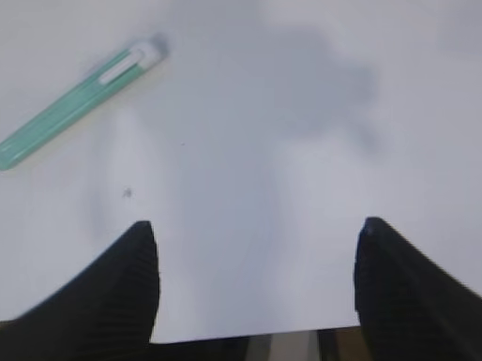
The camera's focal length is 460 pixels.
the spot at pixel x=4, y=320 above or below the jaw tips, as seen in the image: Below.
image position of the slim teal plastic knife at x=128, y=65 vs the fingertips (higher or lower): Higher.
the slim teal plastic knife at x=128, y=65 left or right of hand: Left.
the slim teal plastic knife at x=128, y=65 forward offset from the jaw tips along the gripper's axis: 15.5 cm.
